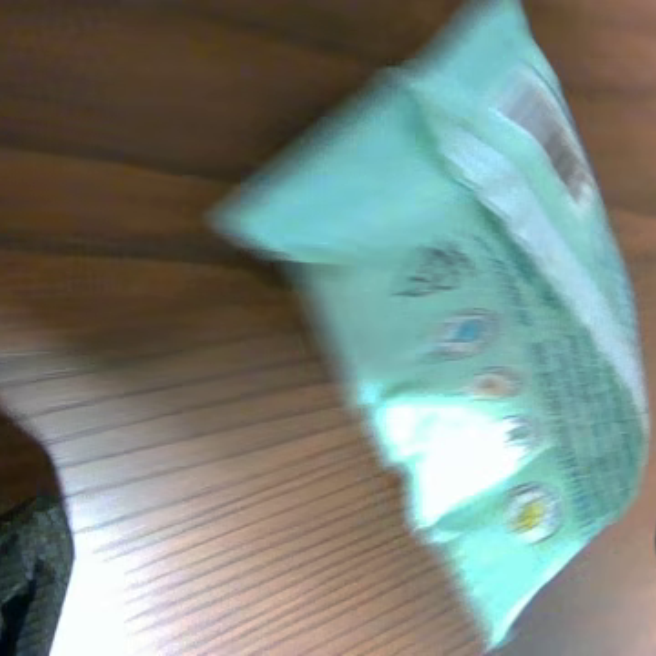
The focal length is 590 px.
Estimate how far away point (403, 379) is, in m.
0.115
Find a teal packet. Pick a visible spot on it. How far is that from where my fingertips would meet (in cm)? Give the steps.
Where the fingertips would meet: at (350, 542), depth ≈ 9.5 cm
Teal packet: at (427, 208), depth ≈ 10.5 cm
Forward = object depth − fingertip depth = 10.5 − 9.5 = 1.0 cm
Right of the fingertips ≈ 1.4 cm
Down from the fingertips ≈ -5.6 cm
Distance = √(forward² + right² + down²) = √(1.0² + 1.4² + (-5.6)²) = 5.9 cm
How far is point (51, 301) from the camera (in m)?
0.091
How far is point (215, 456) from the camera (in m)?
0.113
